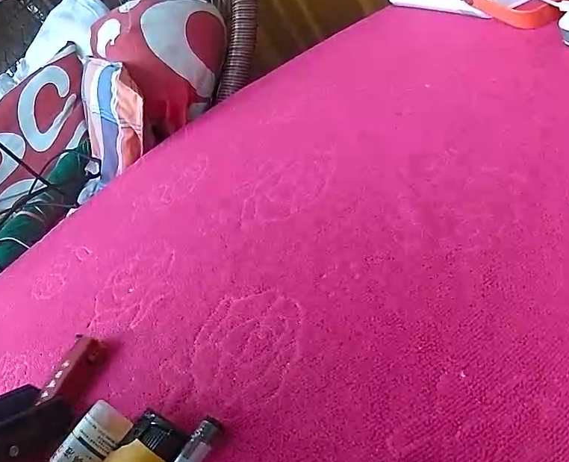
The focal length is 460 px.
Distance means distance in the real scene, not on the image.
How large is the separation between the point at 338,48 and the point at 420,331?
1.028 ft

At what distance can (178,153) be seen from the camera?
36.9 centimetres

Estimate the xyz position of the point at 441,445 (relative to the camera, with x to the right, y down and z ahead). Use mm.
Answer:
(46, 54, 111)

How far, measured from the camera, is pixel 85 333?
235 mm

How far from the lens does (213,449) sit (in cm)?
14.1

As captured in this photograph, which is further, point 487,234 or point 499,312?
point 487,234

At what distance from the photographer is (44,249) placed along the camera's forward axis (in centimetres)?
37.7

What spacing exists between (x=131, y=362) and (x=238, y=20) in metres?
0.350

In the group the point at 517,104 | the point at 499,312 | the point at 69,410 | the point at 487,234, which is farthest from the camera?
the point at 517,104

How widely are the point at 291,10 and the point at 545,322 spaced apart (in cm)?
72.1

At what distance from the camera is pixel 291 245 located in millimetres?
209

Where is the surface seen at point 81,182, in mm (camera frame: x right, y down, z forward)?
(-293, -81, 632)

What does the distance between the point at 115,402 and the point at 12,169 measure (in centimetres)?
69.8

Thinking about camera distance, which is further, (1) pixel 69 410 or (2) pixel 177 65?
(2) pixel 177 65

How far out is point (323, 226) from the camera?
209 millimetres

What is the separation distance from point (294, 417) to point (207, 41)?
38.1 centimetres

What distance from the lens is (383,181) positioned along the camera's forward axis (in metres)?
0.214

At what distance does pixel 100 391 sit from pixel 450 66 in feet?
0.921

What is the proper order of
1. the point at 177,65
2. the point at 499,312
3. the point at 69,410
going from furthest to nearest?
the point at 177,65 > the point at 69,410 > the point at 499,312

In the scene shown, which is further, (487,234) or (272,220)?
(272,220)

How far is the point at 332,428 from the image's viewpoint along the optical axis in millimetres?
130

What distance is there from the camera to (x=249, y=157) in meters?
0.301

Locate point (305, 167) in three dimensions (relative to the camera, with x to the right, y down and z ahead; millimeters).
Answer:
(13, -36, 258)
